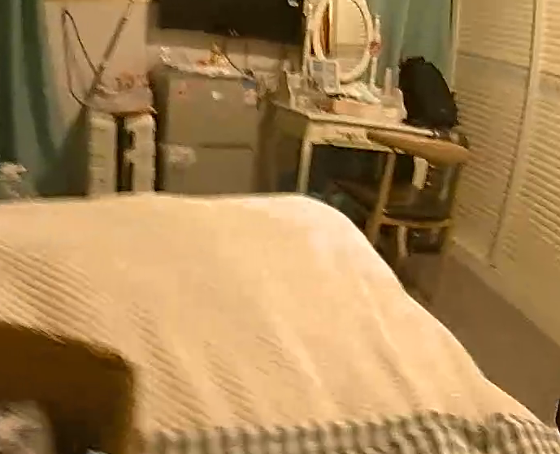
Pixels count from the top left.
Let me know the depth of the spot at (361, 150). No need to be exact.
~2.4 metres
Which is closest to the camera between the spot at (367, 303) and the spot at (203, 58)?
The spot at (367, 303)
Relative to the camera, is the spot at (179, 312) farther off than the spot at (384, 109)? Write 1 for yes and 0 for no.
0
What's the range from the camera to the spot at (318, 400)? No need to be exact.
~0.5 metres
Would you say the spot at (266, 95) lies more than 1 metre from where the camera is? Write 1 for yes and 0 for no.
1
